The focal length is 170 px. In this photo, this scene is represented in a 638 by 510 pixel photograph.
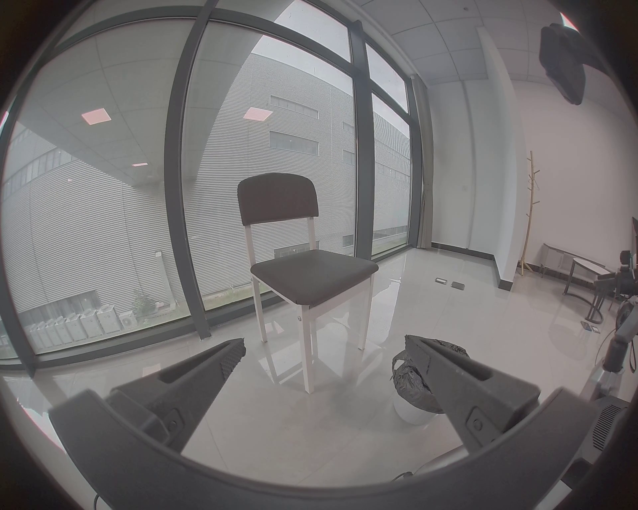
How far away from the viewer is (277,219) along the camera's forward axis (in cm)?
70.1

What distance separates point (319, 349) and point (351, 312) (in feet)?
1.205

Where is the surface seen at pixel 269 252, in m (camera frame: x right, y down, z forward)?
(-0.335, -0.019, 1.141)

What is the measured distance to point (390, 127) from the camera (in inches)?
70.43

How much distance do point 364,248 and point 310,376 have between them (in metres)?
1.339

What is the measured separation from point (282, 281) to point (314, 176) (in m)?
1.018

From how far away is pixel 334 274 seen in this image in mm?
537

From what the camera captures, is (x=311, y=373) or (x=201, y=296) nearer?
(x=311, y=373)

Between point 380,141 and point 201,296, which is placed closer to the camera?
point 201,296

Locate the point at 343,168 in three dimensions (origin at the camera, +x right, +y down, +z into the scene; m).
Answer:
(0.224, -0.779, 1.434)

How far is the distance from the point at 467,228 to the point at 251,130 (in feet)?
10.067

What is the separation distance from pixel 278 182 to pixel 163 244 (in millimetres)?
691

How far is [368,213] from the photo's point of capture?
5.075 ft

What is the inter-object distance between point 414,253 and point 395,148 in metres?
1.507

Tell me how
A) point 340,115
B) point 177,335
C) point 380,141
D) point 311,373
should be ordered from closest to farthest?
point 311,373, point 177,335, point 340,115, point 380,141

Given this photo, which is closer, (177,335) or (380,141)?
(177,335)

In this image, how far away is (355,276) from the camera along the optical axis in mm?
547

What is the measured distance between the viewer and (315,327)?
944 millimetres

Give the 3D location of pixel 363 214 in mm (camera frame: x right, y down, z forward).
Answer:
(425, -392, 1589)

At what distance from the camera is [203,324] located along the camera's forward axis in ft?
2.491

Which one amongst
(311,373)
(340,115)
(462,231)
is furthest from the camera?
(462,231)

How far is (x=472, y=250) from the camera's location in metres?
2.170

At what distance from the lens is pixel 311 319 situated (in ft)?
1.504
